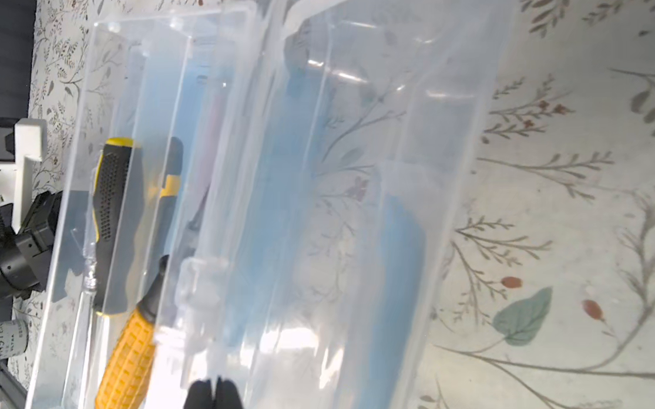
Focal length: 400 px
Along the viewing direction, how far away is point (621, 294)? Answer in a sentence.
The camera is separated from point (621, 294) by 22.0 cm.
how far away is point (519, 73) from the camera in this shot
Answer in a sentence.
The distance between the lens and point (519, 73) is 24.1 cm.
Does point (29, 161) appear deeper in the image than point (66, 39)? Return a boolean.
false
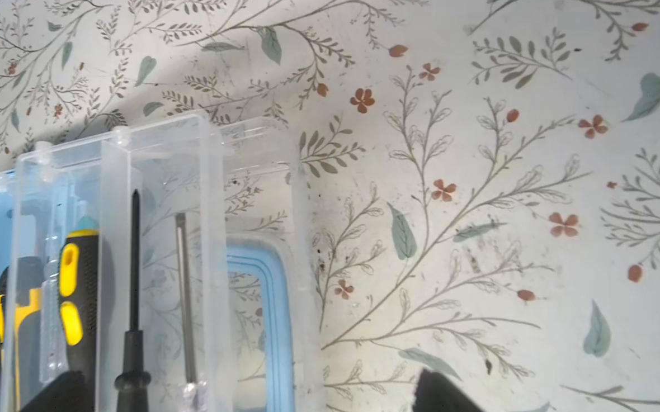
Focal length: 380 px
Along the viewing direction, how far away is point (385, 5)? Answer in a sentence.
The camera is separated from point (385, 5) by 28.0 cm.
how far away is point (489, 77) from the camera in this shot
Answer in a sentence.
The distance between the lens and point (489, 77) is 26.0 cm.
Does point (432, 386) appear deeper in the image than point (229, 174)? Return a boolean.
false
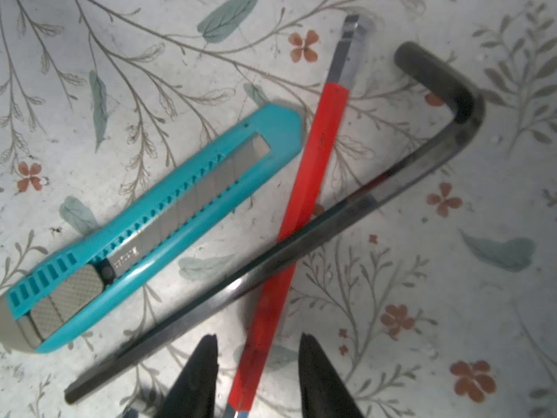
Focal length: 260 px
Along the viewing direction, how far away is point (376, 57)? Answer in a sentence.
The camera is separated from point (376, 57) by 11.2 cm.
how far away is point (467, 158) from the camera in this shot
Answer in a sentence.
The distance between the lens and point (467, 158) is 11.2 cm.
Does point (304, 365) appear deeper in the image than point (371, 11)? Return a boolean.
false
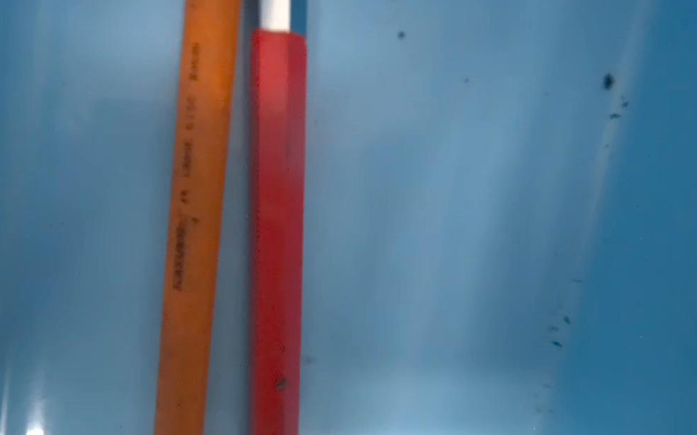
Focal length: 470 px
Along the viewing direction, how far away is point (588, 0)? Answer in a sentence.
The camera is separated from point (588, 0) by 12.4 cm.
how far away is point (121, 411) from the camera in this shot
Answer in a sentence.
The distance between the lens and point (121, 411) is 9.6 cm.
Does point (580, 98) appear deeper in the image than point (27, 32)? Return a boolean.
true
